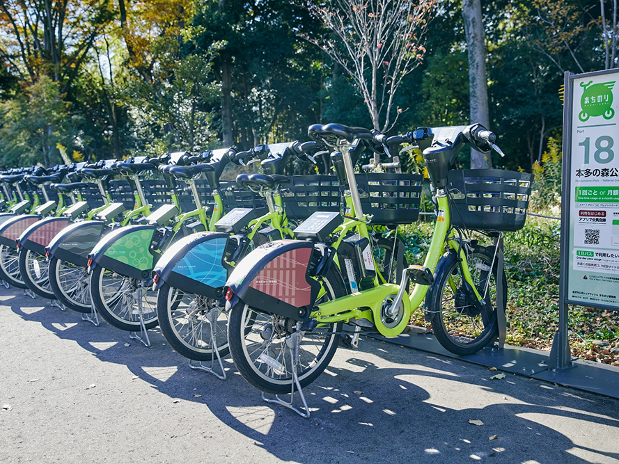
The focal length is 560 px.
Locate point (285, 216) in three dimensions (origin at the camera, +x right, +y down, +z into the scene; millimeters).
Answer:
(-185, -119, 4333)

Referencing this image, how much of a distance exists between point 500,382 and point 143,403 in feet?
7.28

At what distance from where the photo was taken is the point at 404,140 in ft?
12.5

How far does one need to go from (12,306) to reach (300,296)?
429cm

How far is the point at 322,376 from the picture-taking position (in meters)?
3.73

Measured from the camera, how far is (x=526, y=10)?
17.7 metres

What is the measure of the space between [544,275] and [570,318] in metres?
1.08

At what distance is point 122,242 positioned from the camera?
440cm

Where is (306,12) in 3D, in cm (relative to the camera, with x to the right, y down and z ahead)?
(-10, -794, 2017)

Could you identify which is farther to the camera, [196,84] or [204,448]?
[196,84]

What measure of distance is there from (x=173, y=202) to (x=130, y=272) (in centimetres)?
158

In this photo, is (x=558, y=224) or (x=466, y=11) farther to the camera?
(x=466, y=11)

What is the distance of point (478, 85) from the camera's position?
34.2 ft

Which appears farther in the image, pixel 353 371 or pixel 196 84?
pixel 196 84

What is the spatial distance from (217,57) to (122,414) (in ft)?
56.9

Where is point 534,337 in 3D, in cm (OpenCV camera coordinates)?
(176, 83, 439)

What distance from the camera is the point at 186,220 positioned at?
5153mm

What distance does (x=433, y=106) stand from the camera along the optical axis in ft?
55.2

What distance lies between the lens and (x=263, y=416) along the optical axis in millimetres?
3128

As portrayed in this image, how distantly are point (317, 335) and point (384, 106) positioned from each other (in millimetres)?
14971

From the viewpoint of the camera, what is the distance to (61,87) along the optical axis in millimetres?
24062

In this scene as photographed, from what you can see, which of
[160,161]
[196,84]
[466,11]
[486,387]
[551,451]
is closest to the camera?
[551,451]

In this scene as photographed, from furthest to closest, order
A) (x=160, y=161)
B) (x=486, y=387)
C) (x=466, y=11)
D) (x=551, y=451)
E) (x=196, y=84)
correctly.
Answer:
1. (x=196, y=84)
2. (x=466, y=11)
3. (x=160, y=161)
4. (x=486, y=387)
5. (x=551, y=451)
